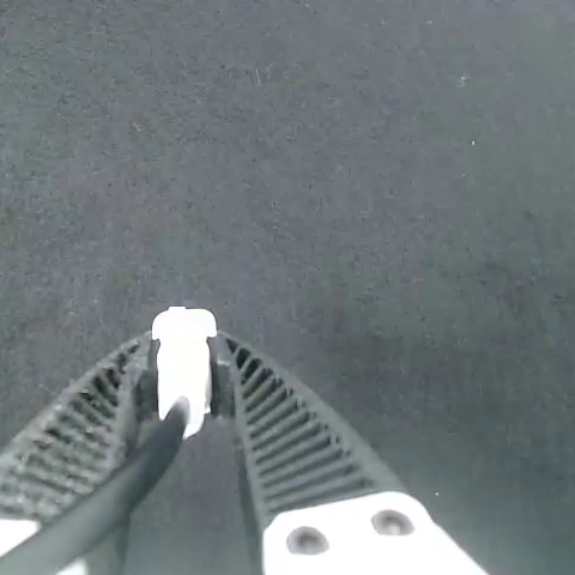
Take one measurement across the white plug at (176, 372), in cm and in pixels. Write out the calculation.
Real size ≈ 1.1 cm
Edges: (158, 372), (209, 372)
Size in pixels = 209 - 158 = 51 px
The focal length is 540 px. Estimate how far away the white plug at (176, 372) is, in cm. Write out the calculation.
Depth = focal length × real size / size in pixels = 540 × 1.1 / 51 = 11.6 cm
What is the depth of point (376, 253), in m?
0.23
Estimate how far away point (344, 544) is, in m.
0.07
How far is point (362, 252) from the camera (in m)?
0.23
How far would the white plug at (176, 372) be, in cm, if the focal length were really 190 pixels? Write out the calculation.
Depth = focal length × real size / size in pixels = 190 × 1.1 / 51 = 4.1 cm
